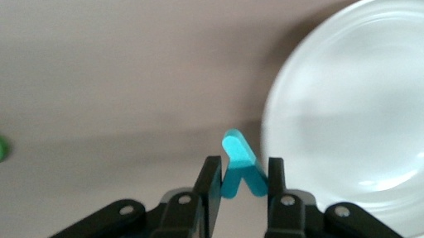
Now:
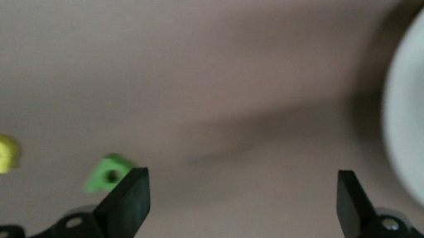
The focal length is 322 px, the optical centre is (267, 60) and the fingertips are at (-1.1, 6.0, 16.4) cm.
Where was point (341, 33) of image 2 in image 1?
[237, 46]
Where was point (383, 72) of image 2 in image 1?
[267, 91]
